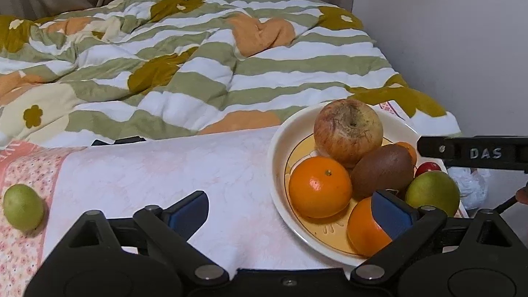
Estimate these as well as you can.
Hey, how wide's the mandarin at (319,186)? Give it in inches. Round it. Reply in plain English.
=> My estimate is 2 inches.
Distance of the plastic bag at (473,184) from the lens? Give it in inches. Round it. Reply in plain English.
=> Roughly 25 inches from the viewpoint.
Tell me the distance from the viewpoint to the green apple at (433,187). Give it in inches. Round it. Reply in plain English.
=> 9 inches from the camera.
